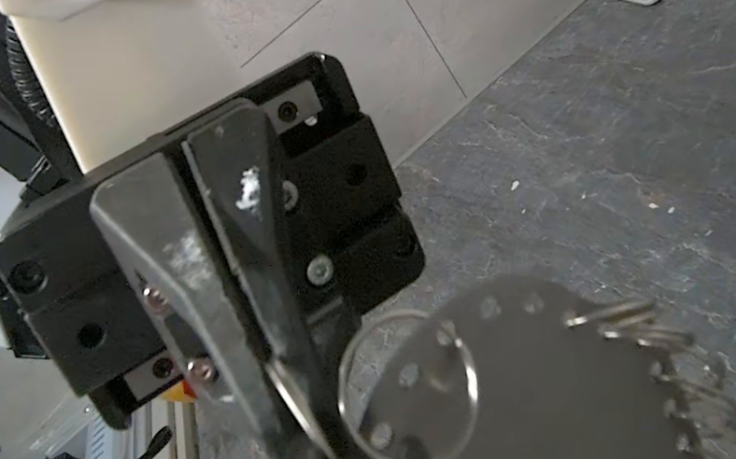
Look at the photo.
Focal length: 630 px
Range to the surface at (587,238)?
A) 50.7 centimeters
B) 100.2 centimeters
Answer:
A
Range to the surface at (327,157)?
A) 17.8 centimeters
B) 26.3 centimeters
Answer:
A
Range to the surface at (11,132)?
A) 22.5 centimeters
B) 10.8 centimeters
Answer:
A
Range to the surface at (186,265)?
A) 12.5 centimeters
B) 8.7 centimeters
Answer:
A
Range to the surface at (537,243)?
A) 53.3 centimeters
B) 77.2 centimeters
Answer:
A
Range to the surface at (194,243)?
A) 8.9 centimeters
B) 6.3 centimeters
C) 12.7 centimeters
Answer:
C
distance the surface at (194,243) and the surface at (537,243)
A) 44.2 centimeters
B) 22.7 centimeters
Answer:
A
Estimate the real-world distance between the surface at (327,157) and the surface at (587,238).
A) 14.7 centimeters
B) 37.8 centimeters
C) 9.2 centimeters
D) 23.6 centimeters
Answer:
B
